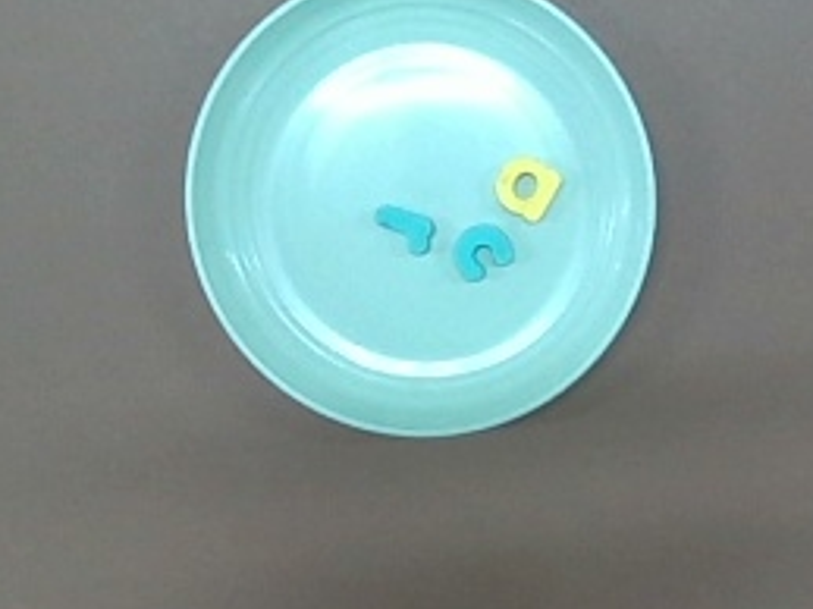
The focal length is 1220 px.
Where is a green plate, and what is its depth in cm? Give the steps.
Pixel: (387, 133)
Endpoints: (186, 199), (654, 199)
Span in pixels = 654 - 186 = 468 px
Physical span ~ 19.7 cm
Distance from the camera = focal length * physical span / span in pixels = 1220 * 19.7 / 468 = 51.4 cm
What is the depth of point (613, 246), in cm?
52.2
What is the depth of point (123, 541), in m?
0.568
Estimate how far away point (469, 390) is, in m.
0.539
